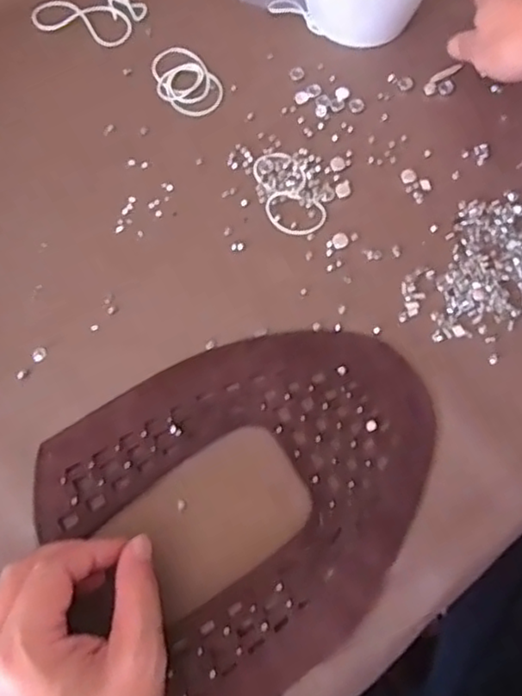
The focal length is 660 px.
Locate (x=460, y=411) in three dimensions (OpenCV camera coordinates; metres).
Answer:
(0.128, 0.040, 0.423)

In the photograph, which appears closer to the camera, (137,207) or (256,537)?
(256,537)

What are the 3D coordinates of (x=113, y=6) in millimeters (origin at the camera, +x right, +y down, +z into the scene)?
(-124, -288, 544)

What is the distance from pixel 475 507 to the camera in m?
0.400

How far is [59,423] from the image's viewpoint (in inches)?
17.05

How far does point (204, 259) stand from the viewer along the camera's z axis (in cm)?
46.7

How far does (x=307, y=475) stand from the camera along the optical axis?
41.3cm

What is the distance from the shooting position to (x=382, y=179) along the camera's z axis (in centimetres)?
48.4

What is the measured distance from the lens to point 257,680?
372 mm

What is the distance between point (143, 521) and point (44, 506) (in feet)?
0.195

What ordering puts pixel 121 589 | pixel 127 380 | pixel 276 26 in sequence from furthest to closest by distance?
pixel 276 26 → pixel 127 380 → pixel 121 589

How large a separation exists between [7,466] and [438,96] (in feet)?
1.350

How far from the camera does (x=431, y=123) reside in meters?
0.500

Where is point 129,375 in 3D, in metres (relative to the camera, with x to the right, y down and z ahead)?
(-0.085, 0.017, 0.443)

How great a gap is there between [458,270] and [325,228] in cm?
9.9

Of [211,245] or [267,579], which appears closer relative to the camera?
[267,579]

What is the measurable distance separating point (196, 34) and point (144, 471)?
0.353 metres

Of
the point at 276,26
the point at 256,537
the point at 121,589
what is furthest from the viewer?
the point at 276,26

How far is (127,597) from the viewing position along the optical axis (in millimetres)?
357

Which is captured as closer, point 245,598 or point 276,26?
point 245,598

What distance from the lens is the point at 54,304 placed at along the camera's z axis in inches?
18.07

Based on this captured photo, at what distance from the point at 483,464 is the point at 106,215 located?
0.309 m
